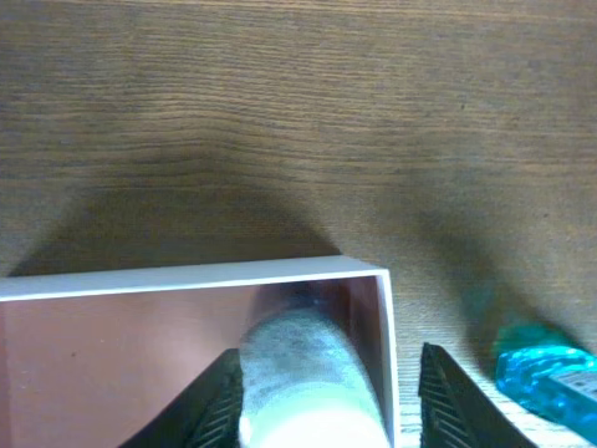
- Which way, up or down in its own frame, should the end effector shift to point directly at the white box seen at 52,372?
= down
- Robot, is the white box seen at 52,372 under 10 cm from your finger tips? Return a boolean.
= false
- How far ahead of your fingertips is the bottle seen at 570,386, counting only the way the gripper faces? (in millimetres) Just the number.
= 78
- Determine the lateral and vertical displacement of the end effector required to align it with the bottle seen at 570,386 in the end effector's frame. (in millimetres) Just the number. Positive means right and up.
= 127, -87
